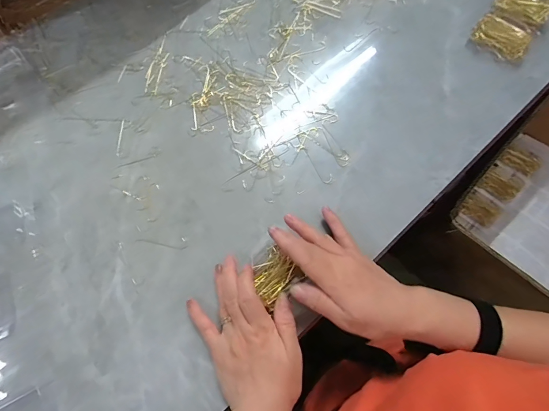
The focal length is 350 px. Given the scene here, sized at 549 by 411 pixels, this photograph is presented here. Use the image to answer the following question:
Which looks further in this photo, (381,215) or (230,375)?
(381,215)

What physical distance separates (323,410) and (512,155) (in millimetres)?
601

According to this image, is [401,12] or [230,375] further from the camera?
[401,12]

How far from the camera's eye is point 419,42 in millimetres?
500

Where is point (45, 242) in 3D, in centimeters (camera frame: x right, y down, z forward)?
(-27.6, 4.4, 42.3)

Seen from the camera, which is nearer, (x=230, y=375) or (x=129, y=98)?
(x=230, y=375)

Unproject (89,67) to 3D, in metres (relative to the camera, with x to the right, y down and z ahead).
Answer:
(-0.265, -0.198, 0.505)

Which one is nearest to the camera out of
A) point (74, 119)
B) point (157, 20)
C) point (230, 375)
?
point (230, 375)

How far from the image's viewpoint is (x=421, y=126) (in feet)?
1.504

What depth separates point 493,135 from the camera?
44.2 centimetres

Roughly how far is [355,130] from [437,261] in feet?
1.134

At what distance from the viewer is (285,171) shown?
0.441m

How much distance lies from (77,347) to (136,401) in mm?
91

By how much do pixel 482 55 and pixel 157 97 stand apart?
0.456m

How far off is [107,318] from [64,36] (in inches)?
16.53

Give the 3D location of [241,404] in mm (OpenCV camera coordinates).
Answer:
(-31, 189, 334)

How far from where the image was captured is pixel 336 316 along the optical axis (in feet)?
1.111

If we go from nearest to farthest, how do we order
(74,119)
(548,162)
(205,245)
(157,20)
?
(205,245) < (74,119) < (157,20) < (548,162)

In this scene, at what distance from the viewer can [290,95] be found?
477 mm

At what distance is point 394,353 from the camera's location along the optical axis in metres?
0.442

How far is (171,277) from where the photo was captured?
40.4 centimetres

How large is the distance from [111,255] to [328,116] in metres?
0.322

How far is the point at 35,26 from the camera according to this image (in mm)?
536
